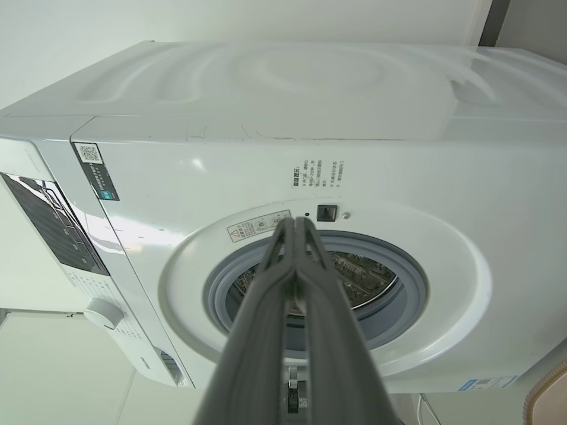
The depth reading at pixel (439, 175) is 27cm.
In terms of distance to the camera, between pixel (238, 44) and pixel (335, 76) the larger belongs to pixel (238, 44).
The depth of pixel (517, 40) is 63cm.
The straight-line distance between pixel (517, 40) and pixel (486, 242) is 60cm.
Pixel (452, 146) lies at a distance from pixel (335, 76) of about 23cm.
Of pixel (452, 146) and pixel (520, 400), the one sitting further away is pixel (520, 400).
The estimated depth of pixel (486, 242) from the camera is 33cm.
